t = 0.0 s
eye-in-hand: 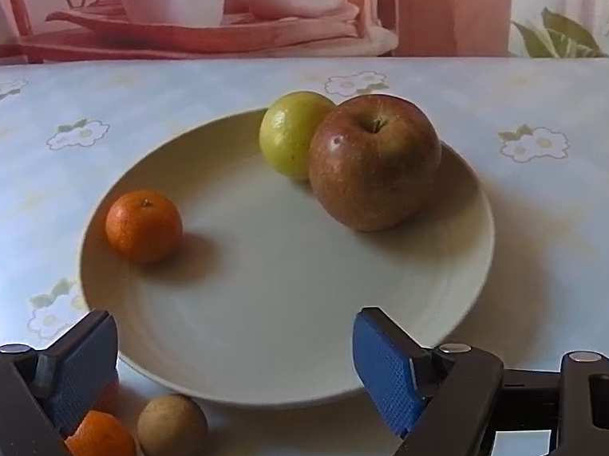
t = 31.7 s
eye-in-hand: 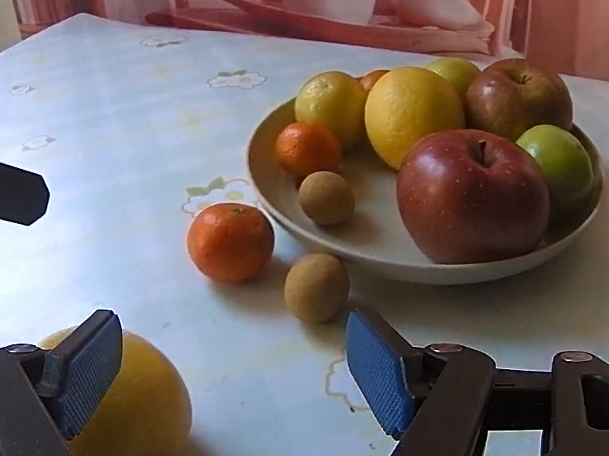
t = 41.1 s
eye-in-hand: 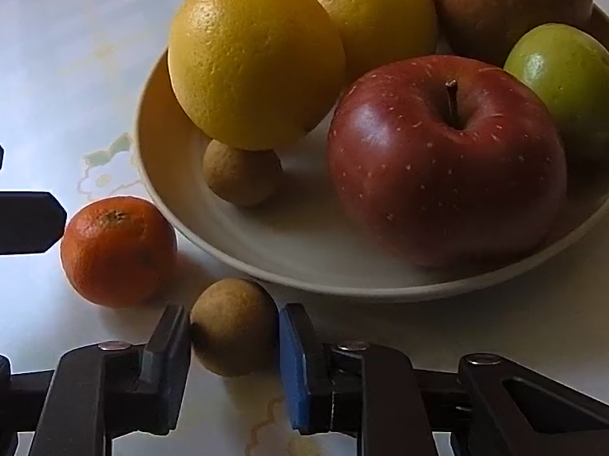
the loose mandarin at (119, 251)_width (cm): 3.9
